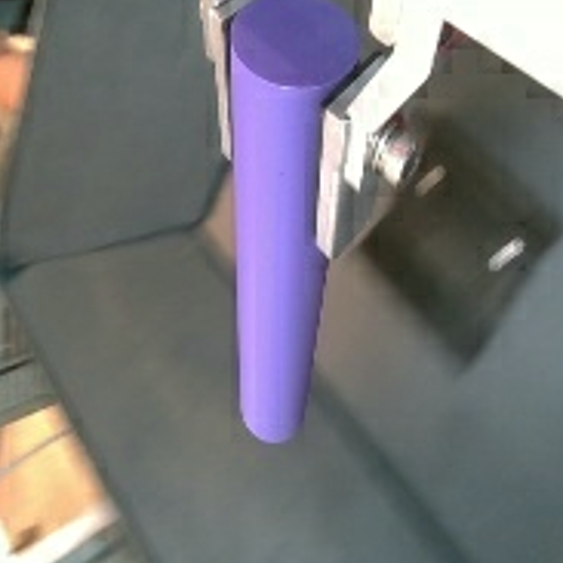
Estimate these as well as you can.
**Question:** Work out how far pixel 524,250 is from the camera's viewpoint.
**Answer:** Pixel 524,250 has a depth from the camera of 14.8 inches.

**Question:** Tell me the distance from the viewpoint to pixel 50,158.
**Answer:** The depth of pixel 50,158 is 19.9 inches.

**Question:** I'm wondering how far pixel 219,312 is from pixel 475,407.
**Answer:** The real-world distance between pixel 475,407 and pixel 219,312 is approximately 10.4 inches.

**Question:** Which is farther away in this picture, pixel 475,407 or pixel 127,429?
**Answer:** Comparing how far pixel 475,407 and pixel 127,429 are from the camera, the farther is pixel 127,429.

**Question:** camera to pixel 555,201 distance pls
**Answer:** The distance between the lens and pixel 555,201 is 14.5 inches.

